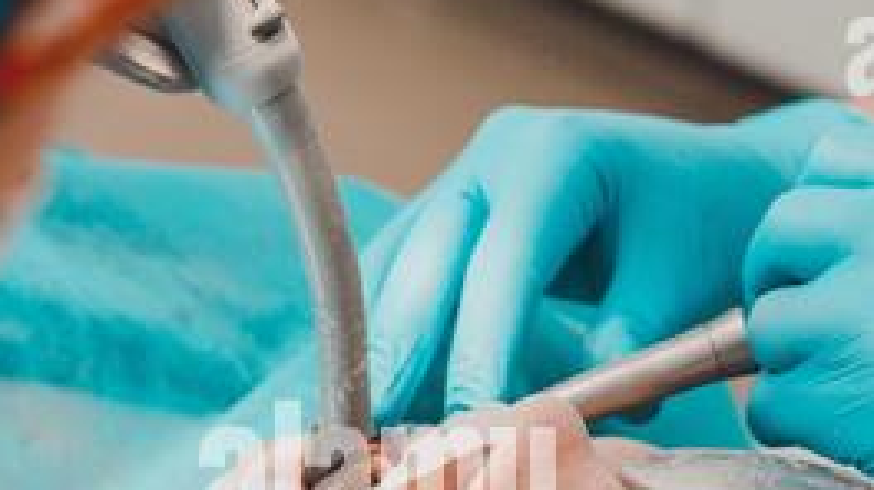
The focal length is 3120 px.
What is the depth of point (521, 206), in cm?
75.4
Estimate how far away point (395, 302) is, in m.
0.750
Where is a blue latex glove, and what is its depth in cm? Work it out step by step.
Position in the image: (571, 243)
Endpoints: (372, 336), (849, 114)
Apparent span = √((849 − 372)² + (336 − 114)²) = 526 px
Physical span ≈ 13.0 cm
Depth = focal length × physical span / apparent span = 3120 × 13.0 / 526 = 77.1 cm
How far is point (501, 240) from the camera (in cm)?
74.9
